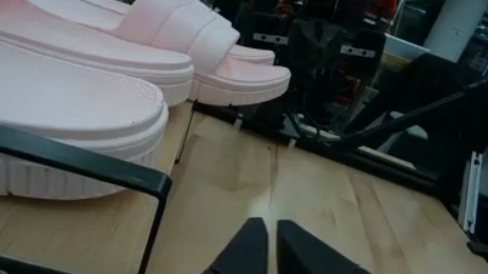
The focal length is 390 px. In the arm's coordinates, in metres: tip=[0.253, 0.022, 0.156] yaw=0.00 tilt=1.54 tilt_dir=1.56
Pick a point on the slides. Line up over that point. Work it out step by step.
Slides: pixel (27, 85)
Spot straight below the gripper: below the picture
Error right in the picture ≈ -0.096 m
Error up in the picture ≈ 0.056 m
Picture right, in the arm's axes = (cos(yaw), sin(yaw)) = (cos(0.00), sin(0.00)) = (1.000, 0.000)
Picture up, in the arm's axes = (-sin(yaw), cos(yaw)) = (0.000, 1.000)
Move = error right × picture right + error up × picture up = -0.096 × (1.000, 0.000) + 0.056 × (0.000, 1.000) = (-0.096, 0.056) m
Goal = tip + move = (0.253, 0.022) + (-0.096, 0.056) = (0.157, 0.078) m
Distance to move = √((-0.096)² + 0.056²) = 0.111 m
Lined up already (within 0.02 m)? 0.111 ≥ 0.02, so no
